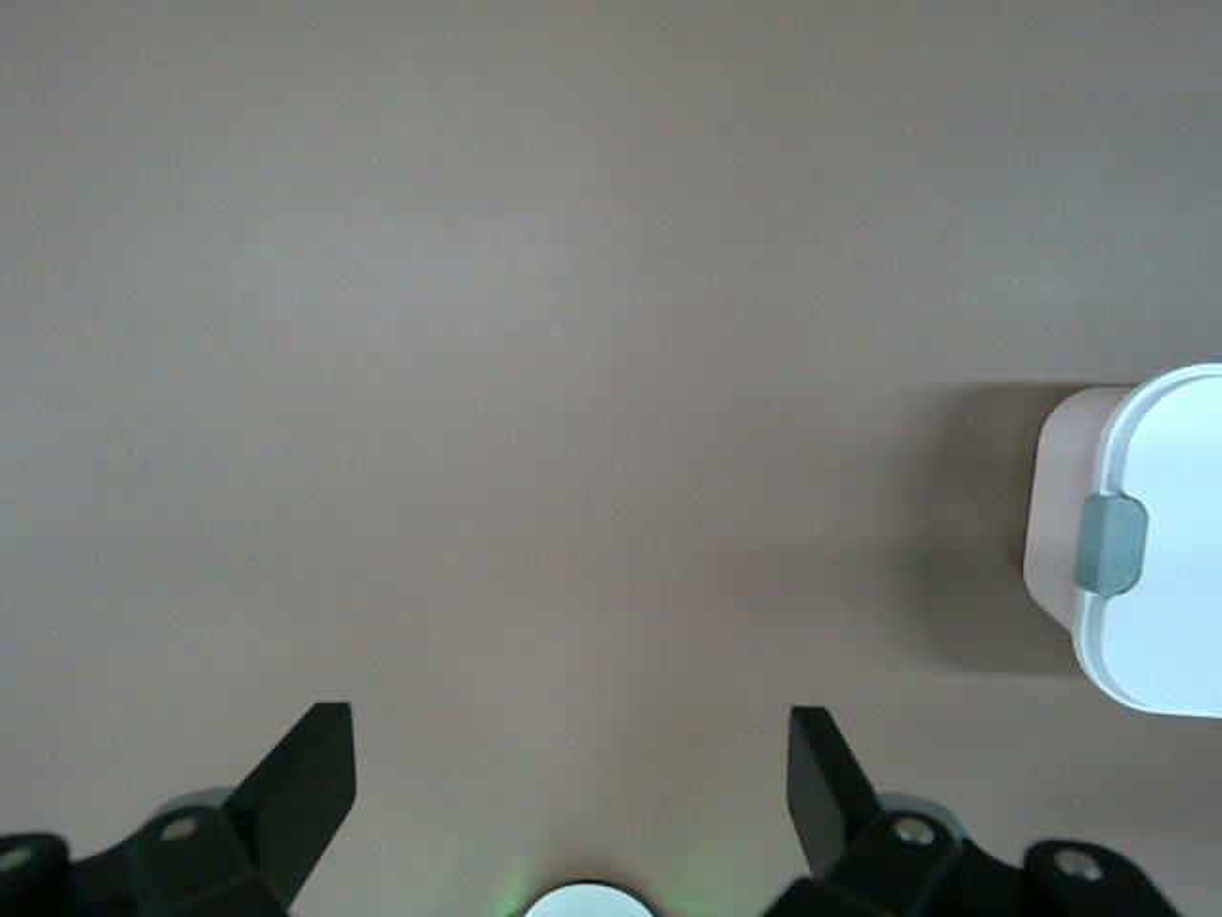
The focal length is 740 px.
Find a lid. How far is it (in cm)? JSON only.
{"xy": [1148, 625], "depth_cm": 48.4}
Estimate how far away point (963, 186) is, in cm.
59.2
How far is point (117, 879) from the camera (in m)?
0.101
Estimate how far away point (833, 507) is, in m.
0.639
